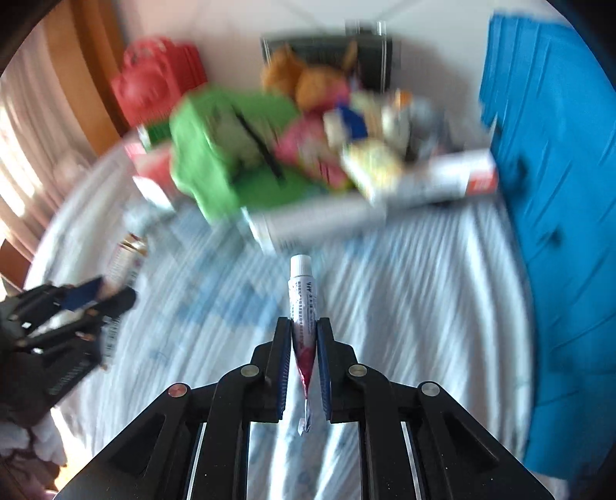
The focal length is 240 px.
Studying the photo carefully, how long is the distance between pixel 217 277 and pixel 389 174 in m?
0.212

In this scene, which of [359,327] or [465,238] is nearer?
[359,327]

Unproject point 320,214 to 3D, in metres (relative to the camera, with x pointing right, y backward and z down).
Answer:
(0.018, -0.254, -0.053)

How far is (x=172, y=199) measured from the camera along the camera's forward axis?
30.9 cm

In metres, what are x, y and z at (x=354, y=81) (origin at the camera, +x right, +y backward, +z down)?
(0.104, -0.373, -0.370)

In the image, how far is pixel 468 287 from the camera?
207 mm

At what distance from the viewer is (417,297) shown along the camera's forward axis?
0.697 ft

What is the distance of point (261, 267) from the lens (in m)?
0.248

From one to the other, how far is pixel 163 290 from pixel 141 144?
379mm

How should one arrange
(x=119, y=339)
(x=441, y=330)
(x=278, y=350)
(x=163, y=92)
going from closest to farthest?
(x=278, y=350) → (x=441, y=330) → (x=119, y=339) → (x=163, y=92)

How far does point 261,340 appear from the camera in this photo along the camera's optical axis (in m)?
0.208

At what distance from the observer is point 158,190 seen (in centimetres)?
29.5

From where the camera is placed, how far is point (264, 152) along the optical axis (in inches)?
9.99

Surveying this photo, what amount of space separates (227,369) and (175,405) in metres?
0.154

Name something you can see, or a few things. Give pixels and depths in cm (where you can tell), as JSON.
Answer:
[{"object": "white ointment tube", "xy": [302, 300], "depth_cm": 12.6}, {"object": "box", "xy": [124, 265]}]

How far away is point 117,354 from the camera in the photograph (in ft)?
0.669

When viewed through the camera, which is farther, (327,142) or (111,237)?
(111,237)
